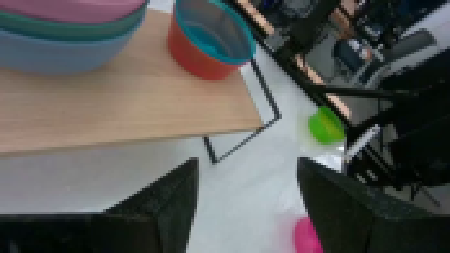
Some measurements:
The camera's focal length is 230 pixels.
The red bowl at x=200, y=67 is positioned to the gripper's left.
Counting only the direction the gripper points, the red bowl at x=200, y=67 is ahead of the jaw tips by 19 centimeters.
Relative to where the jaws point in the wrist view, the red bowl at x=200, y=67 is 3 centimeters up.
